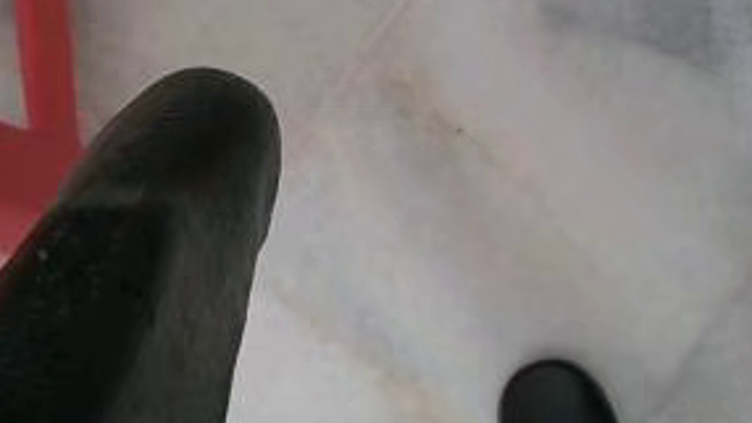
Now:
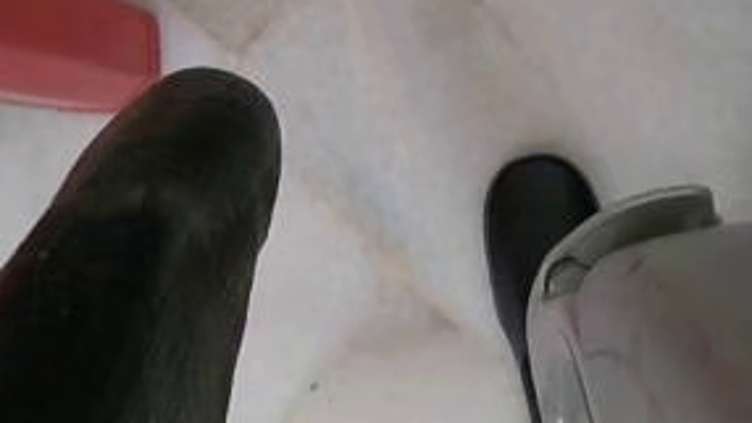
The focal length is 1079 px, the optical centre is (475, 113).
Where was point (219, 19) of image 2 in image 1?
hidden
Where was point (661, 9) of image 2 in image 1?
[630, 116]
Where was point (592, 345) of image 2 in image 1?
moved
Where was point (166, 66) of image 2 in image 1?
hidden
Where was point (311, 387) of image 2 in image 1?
out of view
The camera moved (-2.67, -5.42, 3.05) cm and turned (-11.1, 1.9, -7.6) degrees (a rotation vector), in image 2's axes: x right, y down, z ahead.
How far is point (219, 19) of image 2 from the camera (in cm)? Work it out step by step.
In image 1: hidden, so can't triangulate
Depth by eye ≈ 63.9 cm
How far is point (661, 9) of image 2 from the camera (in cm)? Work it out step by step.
In image 1: (630, 116)
Lens distortion: small
Corrected for the turn = (630, 116) rotated by (11.1, -1.9, 7.6) degrees = (608, -76)
Shift in y = -76 - 9 = -85 px
Pixels from centre = -76 - 113 = -189 px
Depth = (focal length * move down - pixels from centre * move ahead) / shift = (1079 * (-5.42) - (-189) * 3.05) / (-85) = (-5848.18 - (-576.45)) / (-85) = -5271.73 / (-85) = 62.0 cm
